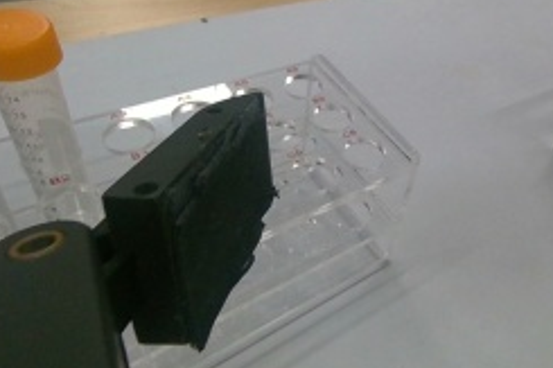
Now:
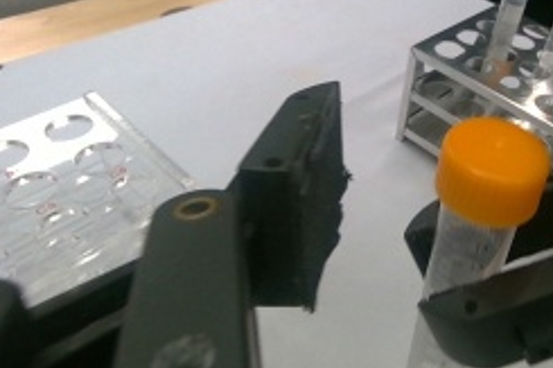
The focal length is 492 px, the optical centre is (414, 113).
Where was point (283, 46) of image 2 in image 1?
[444, 41]
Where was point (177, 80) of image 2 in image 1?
[350, 57]
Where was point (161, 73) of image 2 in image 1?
[336, 48]
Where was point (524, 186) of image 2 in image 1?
moved
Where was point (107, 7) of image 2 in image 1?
out of view
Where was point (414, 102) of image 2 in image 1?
out of view
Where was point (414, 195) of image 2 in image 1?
out of view
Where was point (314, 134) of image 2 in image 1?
on the gripper
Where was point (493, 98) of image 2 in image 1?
out of view
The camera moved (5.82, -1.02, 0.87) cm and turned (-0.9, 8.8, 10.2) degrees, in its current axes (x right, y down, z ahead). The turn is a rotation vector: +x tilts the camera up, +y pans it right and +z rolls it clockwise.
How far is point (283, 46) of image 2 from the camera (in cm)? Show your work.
In image 1: (444, 41)
Lens distortion: small
Without the rotation = (444, 41) rotated by (0.9, -8.8, -10.2) degrees = (355, 35)
Disparity in x = 355 − 283 = 72 px
Pixels from centre = 355 − 414 = -59 px
Depth = (focal length × move right − pixels from centre × move ahead) / disparity = (492 × 5.82 − (-59) × 0.87) / 72 = (2863.44 − (-51.33)) / 72 = 2914.77 / 72 = 40.5 cm
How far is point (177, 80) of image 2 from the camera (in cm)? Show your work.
In image 1: (350, 57)
Lens distortion: small
Without the rotation = (350, 57) rotated by (0.9, -8.8, -10.2) degrees = (261, 67)
Disparity in x = 261 − 177 = 84 px
Pixels from centre = 261 − 414 = -153 px
Depth = (focal length × move right − pixels from centre × move ahead) / disparity = (492 × 5.82 − (-153) × 0.87) / 84 = (2863.44 − (-133.11)) / 84 = 2996.55 / 84 = 35.7 cm
